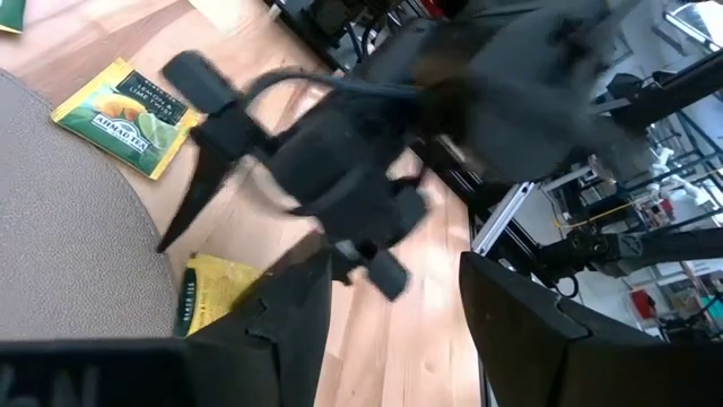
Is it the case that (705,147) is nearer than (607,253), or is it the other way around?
(607,253)

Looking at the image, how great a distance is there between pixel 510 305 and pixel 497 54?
0.10 m

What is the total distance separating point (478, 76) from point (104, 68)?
10.15 inches

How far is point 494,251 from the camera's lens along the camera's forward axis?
656 millimetres

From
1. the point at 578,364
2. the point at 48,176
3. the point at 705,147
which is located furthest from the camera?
the point at 705,147

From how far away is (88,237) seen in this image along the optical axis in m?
0.20

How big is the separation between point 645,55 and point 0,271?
6.04 m

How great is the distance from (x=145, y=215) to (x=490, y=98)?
211 millimetres

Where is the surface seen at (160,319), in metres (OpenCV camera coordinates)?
(-0.116, 0.064, 0.207)

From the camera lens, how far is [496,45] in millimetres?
135

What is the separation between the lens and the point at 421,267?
43.1 centimetres

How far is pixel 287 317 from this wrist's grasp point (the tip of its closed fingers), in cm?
4.9

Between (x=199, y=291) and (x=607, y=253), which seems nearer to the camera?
(x=199, y=291)

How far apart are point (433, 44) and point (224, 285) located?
0.19 meters

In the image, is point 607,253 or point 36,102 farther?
point 607,253

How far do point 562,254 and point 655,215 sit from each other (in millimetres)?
4276

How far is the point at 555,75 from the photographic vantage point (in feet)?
0.47

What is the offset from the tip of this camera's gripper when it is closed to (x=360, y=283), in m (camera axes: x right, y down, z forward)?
(-0.013, 0.052, 0.234)

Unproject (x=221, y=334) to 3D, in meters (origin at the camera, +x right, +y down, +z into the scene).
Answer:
(-0.024, 0.021, 0.061)

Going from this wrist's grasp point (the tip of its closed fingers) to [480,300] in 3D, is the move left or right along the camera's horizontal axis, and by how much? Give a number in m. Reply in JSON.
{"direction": "right", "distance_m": 0.018}

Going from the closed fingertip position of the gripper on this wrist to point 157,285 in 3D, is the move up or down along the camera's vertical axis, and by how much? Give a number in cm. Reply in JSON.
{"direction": "down", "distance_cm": 2.7}

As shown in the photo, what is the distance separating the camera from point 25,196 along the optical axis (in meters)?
0.19

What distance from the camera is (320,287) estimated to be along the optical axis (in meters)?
0.09

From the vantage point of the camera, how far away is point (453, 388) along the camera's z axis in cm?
37.1

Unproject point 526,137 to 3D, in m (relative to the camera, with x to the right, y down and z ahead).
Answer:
(0.066, -0.028, 0.148)

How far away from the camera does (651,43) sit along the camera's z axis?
14.895 feet

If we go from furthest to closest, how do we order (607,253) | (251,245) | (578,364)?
(607,253) → (251,245) → (578,364)
